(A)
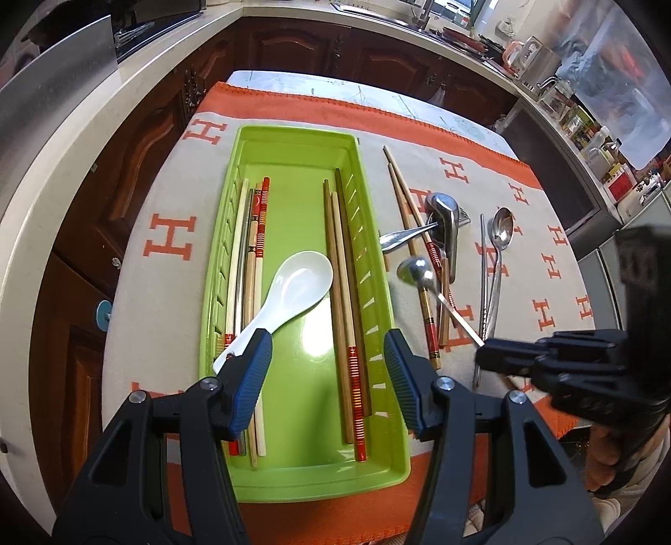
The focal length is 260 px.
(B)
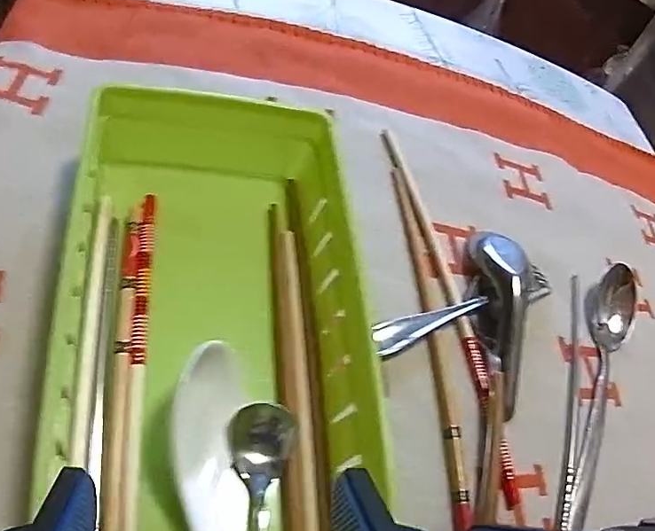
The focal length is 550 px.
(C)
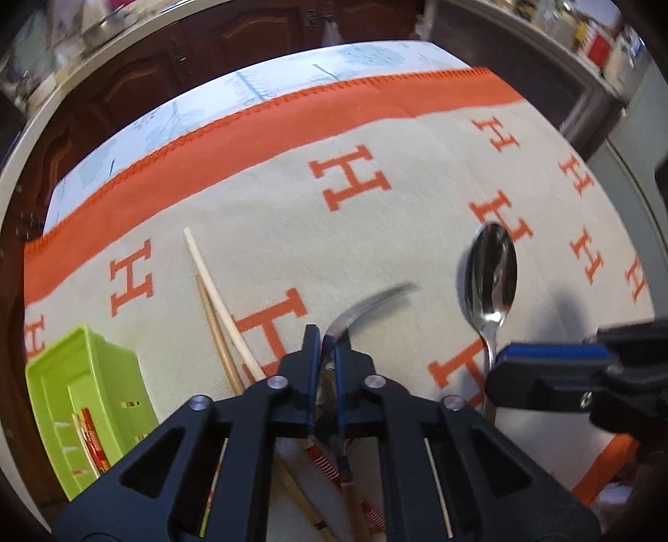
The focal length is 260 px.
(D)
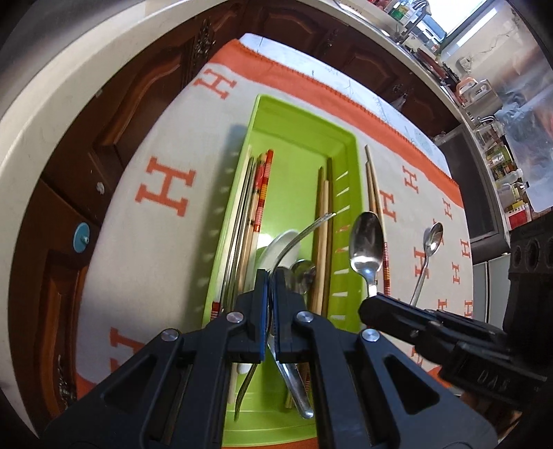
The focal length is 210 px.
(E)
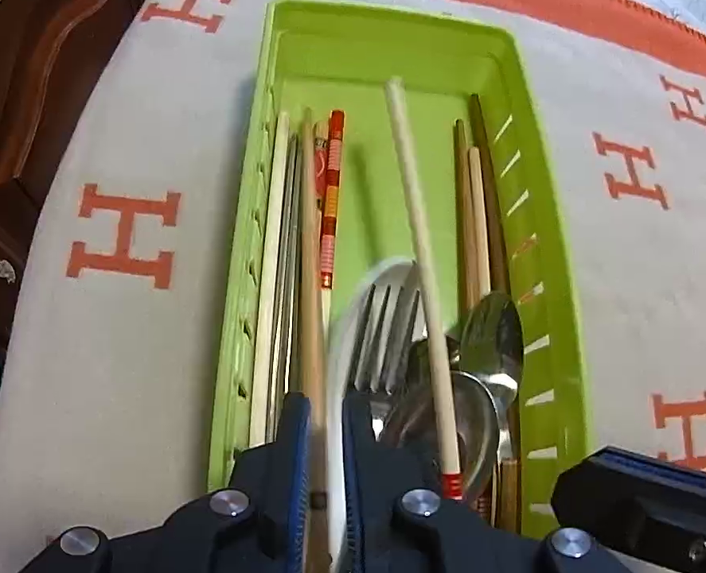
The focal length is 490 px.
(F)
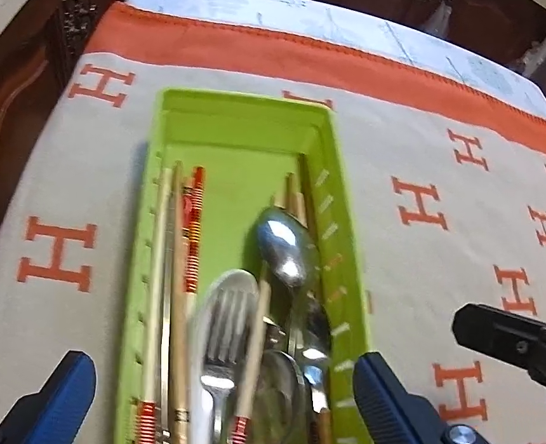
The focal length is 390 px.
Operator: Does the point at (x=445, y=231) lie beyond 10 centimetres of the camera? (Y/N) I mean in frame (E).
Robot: Y
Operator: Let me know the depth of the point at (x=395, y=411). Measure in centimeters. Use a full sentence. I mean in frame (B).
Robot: Measured from the camera, the point at (x=395, y=411) is 24.5 centimetres away.
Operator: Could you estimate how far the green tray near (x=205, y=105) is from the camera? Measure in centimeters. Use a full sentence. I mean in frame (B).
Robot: The green tray near (x=205, y=105) lies at roughly 25.5 centimetres from the camera.
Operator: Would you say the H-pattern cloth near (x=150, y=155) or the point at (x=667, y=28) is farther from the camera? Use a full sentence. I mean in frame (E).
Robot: Of the H-pattern cloth near (x=150, y=155) and the point at (x=667, y=28), the more remote from the camera is the point at (x=667, y=28).
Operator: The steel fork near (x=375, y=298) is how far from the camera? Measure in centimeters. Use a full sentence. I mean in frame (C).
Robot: The steel fork near (x=375, y=298) has a depth from the camera of 13.6 centimetres.
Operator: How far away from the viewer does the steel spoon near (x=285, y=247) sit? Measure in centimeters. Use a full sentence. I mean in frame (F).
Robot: The distance between the lens and the steel spoon near (x=285, y=247) is 22.5 centimetres.
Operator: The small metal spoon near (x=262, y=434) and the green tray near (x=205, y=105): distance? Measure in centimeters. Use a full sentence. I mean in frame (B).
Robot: The Euclidean distance from the small metal spoon near (x=262, y=434) to the green tray near (x=205, y=105) measures 15.7 centimetres.
